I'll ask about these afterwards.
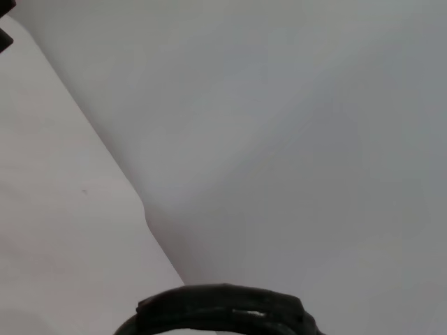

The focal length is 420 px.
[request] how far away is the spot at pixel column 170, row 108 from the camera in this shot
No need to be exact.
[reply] 571 millimetres
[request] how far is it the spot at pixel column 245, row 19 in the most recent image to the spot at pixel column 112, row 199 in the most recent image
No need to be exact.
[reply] 281 millimetres
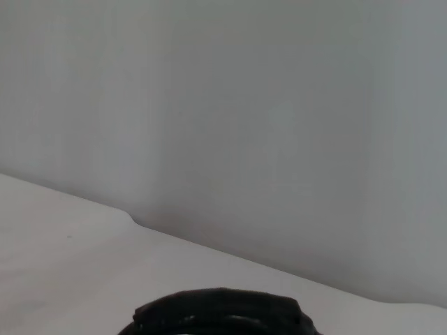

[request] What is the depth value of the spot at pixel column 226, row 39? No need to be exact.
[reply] 488 millimetres
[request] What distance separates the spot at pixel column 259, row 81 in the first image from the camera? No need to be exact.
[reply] 521 millimetres
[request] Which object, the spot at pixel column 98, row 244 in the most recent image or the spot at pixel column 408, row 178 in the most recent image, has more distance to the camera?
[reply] The spot at pixel column 98, row 244 in the most recent image
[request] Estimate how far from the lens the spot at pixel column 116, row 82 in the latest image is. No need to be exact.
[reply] 588 millimetres
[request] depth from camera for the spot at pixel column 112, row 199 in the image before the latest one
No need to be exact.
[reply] 496 millimetres
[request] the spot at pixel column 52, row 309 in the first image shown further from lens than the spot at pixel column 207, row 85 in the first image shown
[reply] No
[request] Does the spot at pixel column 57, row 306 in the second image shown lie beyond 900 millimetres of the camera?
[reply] No
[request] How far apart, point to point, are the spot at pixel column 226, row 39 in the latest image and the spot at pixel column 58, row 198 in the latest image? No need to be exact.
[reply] 363 millimetres
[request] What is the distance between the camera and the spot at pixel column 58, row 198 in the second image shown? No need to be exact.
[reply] 653 millimetres
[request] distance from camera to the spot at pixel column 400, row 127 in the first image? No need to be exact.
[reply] 439 millimetres
